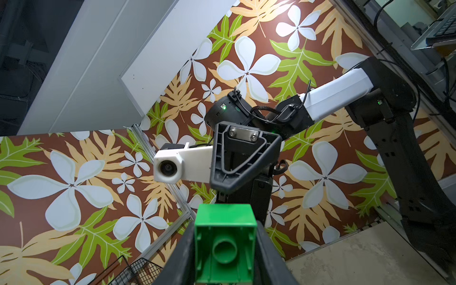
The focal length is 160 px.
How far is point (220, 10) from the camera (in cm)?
69.1
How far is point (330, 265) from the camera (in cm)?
53.0
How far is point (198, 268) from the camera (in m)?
0.065
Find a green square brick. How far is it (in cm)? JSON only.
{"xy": [225, 223], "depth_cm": 7.3}
